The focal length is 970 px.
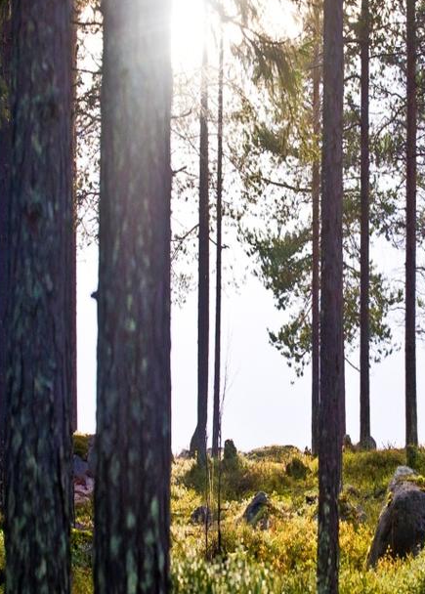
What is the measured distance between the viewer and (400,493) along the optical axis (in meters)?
13.2

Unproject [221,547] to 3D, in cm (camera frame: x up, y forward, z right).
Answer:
(-300, 1182, 12)

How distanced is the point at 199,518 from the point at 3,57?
7.99 meters

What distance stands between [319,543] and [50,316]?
4273 millimetres

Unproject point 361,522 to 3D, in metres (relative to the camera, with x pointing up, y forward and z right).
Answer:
(-3.54, 15.26, 2.35)

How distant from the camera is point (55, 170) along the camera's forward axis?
6295 millimetres

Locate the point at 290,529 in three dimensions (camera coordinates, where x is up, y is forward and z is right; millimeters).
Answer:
(-3380, 14259, 1157)

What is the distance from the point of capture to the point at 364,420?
77.3 feet

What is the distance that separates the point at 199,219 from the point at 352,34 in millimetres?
5920

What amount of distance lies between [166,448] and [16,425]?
1.68 metres

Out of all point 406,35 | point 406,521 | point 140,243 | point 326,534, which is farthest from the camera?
point 406,35

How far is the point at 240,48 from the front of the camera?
10000 mm

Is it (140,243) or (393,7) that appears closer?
(140,243)

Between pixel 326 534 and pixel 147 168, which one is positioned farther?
pixel 326 534

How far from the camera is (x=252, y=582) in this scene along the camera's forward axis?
7651 millimetres

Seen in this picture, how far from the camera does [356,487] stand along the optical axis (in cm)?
1795

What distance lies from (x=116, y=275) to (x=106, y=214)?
323 mm

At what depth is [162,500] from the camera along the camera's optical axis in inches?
194

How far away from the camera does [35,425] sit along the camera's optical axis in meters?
6.29

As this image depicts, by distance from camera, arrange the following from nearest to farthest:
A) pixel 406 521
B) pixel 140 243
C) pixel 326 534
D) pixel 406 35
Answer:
pixel 140 243
pixel 326 534
pixel 406 521
pixel 406 35

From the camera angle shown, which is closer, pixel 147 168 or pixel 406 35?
pixel 147 168

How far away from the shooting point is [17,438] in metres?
6.33

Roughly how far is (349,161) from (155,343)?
1926cm
